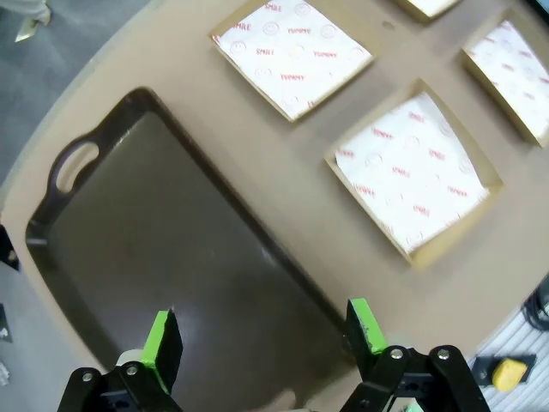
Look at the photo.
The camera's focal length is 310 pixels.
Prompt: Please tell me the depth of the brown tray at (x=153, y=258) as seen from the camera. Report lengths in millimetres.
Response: 330 millimetres

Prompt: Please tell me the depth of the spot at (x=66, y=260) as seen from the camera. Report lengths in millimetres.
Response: 353 millimetres

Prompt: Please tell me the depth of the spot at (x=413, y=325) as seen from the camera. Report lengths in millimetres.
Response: 293 millimetres

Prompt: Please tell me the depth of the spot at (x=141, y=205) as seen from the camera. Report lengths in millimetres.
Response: 332 millimetres

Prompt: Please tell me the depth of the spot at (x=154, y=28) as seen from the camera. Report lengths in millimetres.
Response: 338 millimetres

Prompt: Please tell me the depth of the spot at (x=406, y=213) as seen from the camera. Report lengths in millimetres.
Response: 294 millimetres

